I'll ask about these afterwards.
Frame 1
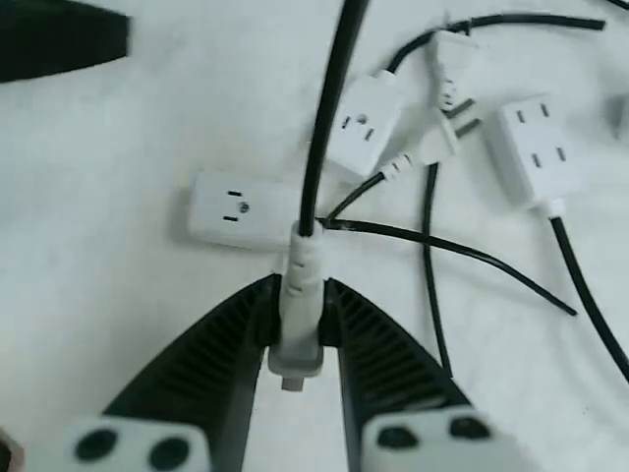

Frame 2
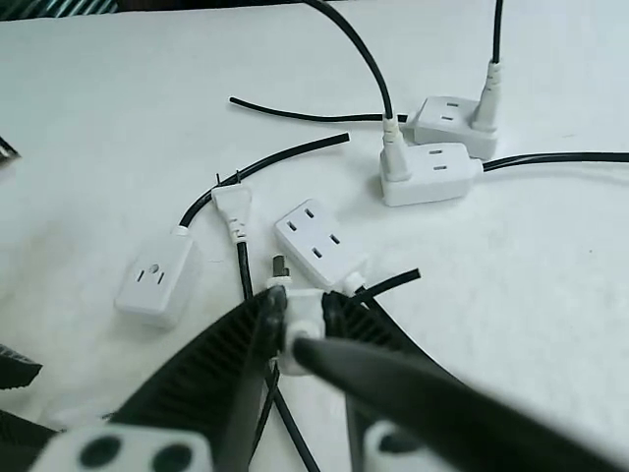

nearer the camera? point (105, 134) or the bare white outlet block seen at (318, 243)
The bare white outlet block seen at (318, 243)
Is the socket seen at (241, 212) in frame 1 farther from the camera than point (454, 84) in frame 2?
No
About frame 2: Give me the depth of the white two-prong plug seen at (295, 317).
4.8 inches
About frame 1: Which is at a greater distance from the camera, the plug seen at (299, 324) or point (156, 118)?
Point (156, 118)
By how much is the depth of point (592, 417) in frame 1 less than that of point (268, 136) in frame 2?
4.6 inches
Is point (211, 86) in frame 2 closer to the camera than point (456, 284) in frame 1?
No
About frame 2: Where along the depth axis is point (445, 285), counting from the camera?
9.1 inches
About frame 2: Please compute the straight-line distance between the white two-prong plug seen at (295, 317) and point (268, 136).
8.3 inches
